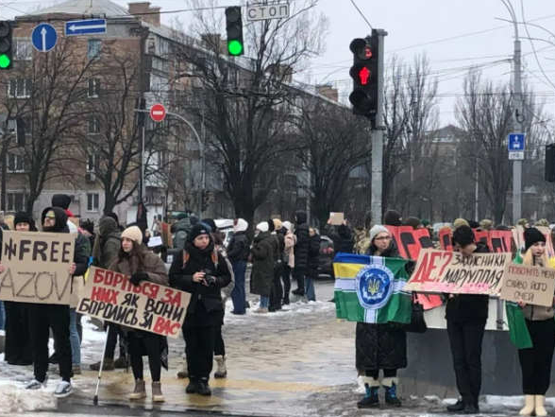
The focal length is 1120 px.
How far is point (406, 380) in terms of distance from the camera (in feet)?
39.5

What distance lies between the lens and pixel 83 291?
11.9m

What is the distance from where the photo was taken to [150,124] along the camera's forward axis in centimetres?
7038

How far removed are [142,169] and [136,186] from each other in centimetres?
1548

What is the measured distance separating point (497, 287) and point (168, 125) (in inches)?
2255

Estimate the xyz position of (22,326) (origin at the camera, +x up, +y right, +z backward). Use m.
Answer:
(-1.32, -2.83, -12.69)

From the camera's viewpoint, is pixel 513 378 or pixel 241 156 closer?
pixel 513 378

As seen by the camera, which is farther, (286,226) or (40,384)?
(286,226)

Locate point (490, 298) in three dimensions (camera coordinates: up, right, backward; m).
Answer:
(-0.93, 2.21, -11.54)

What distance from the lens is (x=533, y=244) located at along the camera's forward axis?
10.8 metres

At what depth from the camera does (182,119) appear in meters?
49.7

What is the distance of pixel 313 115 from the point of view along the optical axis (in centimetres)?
5532

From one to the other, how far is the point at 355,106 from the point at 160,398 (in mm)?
4520

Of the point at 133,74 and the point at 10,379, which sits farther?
the point at 133,74

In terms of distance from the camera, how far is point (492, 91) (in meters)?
65.3

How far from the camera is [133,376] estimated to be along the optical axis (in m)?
12.8

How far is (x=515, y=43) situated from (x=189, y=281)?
2103cm

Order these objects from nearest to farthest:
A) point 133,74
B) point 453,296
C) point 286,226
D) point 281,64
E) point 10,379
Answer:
1. point 453,296
2. point 10,379
3. point 286,226
4. point 281,64
5. point 133,74

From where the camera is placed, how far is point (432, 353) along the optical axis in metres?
11.9

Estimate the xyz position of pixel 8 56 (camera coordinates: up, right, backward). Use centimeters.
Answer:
(307, -543, -2328)

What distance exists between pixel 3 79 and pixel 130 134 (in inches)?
558

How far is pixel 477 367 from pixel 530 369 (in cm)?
54

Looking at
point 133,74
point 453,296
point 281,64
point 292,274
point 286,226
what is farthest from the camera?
point 133,74
